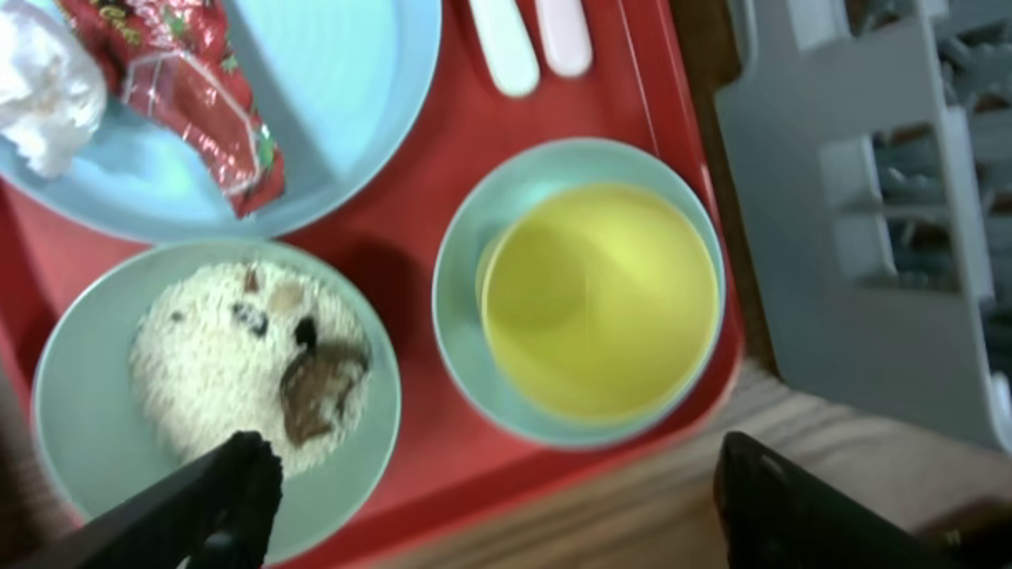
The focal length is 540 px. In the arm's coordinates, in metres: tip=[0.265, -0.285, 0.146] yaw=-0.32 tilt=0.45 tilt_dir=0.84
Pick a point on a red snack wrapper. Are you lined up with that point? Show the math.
Red snack wrapper: pixel (143, 14)
Where the gripper would land: (440, 351)
Error right in the picture: about -0.111 m
Error up in the picture: about 0.124 m
Picture right, in the arm's axes = (cos(yaw), sin(yaw)) = (cos(-0.32), sin(-0.32)) = (0.949, -0.315)
Picture up, in the arm's axes = (-sin(yaw), cos(yaw)) = (0.315, 0.949)
Move = error right * picture right + error up * picture up = -0.111 * (0.949, -0.315) + 0.124 * (0.315, 0.949) = (-0.066, 0.153) m
New position = tip + move = (0.265, -0.285) + (-0.066, 0.153) = (0.199, -0.132) m
Length of the move = sqrt((-0.066)^2 + 0.153^2) = 0.167 m
Lined up (within 0.02 m)? 0.167 >= 0.02, so no
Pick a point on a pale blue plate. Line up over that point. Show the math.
Pale blue plate: pixel (336, 29)
Where the gripper would land: (440, 351)
Error right in the picture: about -0.041 m
Error up in the picture: about 0.129 m
Picture right, in the arm's axes = (cos(yaw), sin(yaw)) = (cos(-0.32), sin(-0.32)) = (0.949, -0.315)
Picture up, in the arm's axes = (-sin(yaw), cos(yaw)) = (0.315, 0.949)
Move = error right * picture right + error up * picture up = -0.041 * (0.949, -0.315) + 0.129 * (0.315, 0.949) = (0.002, 0.135) m
New position = tip + move = (0.265, -0.285) + (0.002, 0.135) = (0.267, -0.150) m
Length of the move = sqrt(0.002^2 + 0.135^2) = 0.135 m
Lined up already (within 0.02 m)? 0.135 >= 0.02, so no
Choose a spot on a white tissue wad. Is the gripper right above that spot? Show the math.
White tissue wad: pixel (34, 75)
Where the gripper would land: (440, 351)
Error right in the picture: about -0.133 m
Error up in the picture: about 0.092 m
Picture right, in the arm's axes = (cos(yaw), sin(yaw)) = (cos(-0.32), sin(-0.32)) = (0.949, -0.315)
Picture up, in the arm's axes = (-sin(yaw), cos(yaw)) = (0.315, 0.949)
Move = error right * picture right + error up * picture up = -0.133 * (0.949, -0.315) + 0.092 * (0.315, 0.949) = (-0.097, 0.129) m
New position = tip + move = (0.265, -0.285) + (-0.097, 0.129) = (0.168, -0.156) m
Length of the move = sqrt((-0.097)^2 + 0.129^2) = 0.161 m
Lined up (within 0.02 m)? 0.161 >= 0.02, so no
